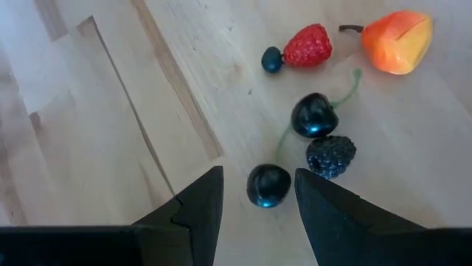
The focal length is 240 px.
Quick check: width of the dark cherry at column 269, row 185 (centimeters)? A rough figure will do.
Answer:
Looks like 2 centimeters.
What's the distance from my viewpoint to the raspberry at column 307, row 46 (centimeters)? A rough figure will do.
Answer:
Estimated at 14 centimeters.
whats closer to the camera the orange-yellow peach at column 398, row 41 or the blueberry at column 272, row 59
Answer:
The orange-yellow peach.
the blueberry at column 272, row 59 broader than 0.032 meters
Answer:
No.
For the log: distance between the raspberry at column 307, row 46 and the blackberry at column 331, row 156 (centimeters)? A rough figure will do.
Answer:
That's roughly 6 centimeters.
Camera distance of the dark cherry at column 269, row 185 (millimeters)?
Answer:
Depth: 129 millimeters.
